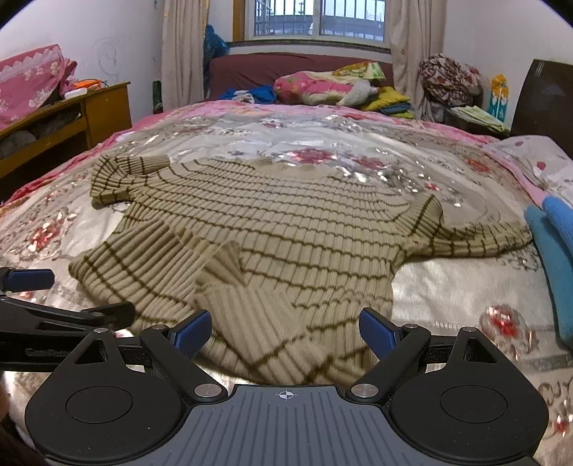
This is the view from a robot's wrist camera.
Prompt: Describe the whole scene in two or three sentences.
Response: A tan and black patterned piece of clothing or fabric is spread out on a bed with a floral cover. Folded and bundled cloths lie near the headboard, with a curtained window behind it and wooden furniture on the left. A black gripper with two blue-tipped jaws is in the foreground.

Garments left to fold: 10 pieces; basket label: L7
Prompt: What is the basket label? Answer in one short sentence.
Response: The basket label is L7.

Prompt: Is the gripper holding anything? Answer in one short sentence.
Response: No, the gripper's jaws are open and nothing is held between them.

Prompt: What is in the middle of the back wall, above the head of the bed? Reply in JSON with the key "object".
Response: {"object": "window"}

Prompt: At what distance from the camera does the wooden cabinet at pixel column 104, row 107 appear?
Response: 42.0 inches.

Prompt: What's the range from the camera to the spot at pixel column 384, row 277?
Response: 9.8 inches.

